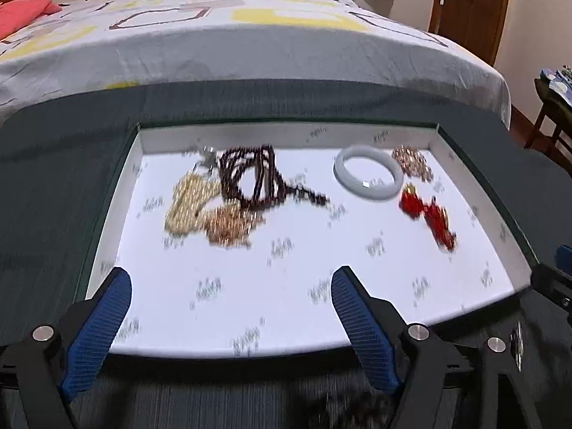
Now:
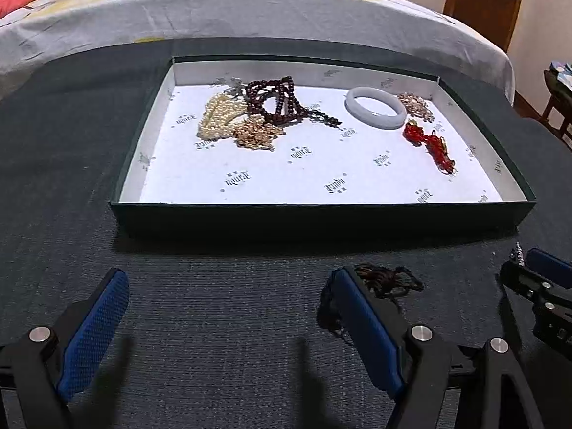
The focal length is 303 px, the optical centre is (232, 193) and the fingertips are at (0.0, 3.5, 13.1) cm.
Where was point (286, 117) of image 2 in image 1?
[266, 200]
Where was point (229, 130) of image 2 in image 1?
[200, 222]
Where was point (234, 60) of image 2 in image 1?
[207, 125]
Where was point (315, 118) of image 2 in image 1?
[299, 196]
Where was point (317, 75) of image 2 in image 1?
[302, 135]
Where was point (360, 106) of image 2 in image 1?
[350, 175]
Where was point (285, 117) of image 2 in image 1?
[265, 200]
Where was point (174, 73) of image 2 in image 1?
[142, 141]
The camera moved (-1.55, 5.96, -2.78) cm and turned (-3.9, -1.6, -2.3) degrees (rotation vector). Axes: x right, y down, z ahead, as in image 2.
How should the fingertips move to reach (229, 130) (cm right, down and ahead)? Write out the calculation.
Same point in image 1: (200, 222)
Lens distortion: small
Corrected for the turn = (200, 222) rotated by (3.9, 1.6, 2.3) degrees = (208, 200)
Disparity in y = 200 - 130 = 70 px
Pixels from centre = 200 - 193 = 7 px
Depth = (focal length * move down - pixels from centre * move ahead) / disparity = (303 * 5.96 - 7 * (-2.78)) / 70 = (1805.88 - (-19.46)) / 70 = 1825.34 / 70 = 26.1 cm
Right of the camera = (x - centre x) * depth / focal length = (229 - 232) * 26.1 / 303 = -0.3 cm
Down from the camera = (y - centre y) * depth / focal length = (130 - 193) * 26.1 / 303 = -5.4 cm
Offset = (right, down, depth) - fingertips = (-0.3, -5.4, 26.1) - (0.0, 3.5, 13.1) = (-0.3, -8.9, 13.0) cm
Would closing now pinch that exact spot? no
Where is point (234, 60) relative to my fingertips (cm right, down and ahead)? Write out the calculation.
Same point in image 1: (207, 125)
Lens distortion: too large to triangulate
Depth by eye ≈ 30.4 cm
Right of the camera ≈ 0.2 cm
Down from the camera ≈ -14.3 cm
Offset = (right, down, depth) - fingertips = (0.2, -14.3, 30.4) - (0.0, 3.5, 13.1) = (0.2, -17.8, 17.3) cm
Would closing now pinch that exact spot? no
